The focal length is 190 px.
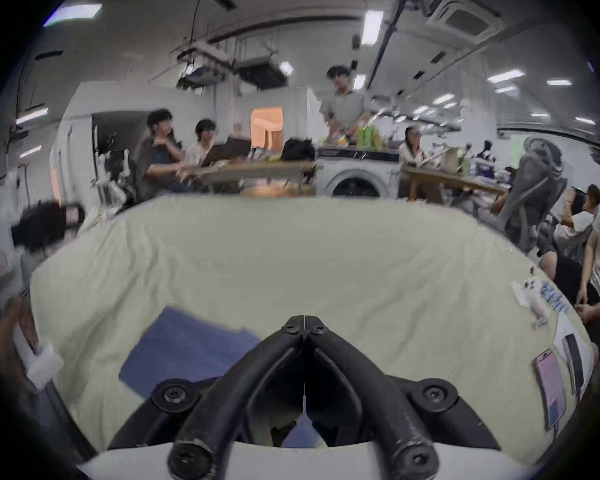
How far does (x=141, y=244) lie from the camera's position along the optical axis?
45.2 cm

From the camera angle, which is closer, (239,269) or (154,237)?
(239,269)

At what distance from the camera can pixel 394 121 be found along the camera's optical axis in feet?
20.04

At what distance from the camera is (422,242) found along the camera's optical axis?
1.530 feet

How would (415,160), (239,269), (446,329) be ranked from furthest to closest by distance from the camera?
(415,160), (239,269), (446,329)

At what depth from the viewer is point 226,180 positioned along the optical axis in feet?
4.37

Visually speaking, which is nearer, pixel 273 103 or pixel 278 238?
pixel 278 238

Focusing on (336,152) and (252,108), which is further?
(252,108)

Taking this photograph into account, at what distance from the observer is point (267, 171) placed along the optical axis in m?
1.16

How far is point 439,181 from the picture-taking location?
3.367 feet

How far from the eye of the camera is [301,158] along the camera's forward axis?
115.9 cm

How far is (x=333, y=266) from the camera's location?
38.3 cm

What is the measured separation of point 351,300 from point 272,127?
21.670 ft

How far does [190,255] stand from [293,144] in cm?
101.3

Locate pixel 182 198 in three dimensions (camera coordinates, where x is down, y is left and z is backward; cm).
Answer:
(-25.7, 73.6, -101.3)

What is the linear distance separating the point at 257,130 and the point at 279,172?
559.6 centimetres

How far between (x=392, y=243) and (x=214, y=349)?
1.511 feet

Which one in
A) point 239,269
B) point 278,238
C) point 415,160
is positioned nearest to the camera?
point 239,269

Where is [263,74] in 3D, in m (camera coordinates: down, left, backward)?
(-4.481, 1.030, -3.707)

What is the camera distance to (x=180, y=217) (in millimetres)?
678

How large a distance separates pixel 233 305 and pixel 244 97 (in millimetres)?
7003

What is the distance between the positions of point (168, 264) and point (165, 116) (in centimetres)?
161.3

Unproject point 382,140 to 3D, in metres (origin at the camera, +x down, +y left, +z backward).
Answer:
(-0.664, -0.549, -1.058)
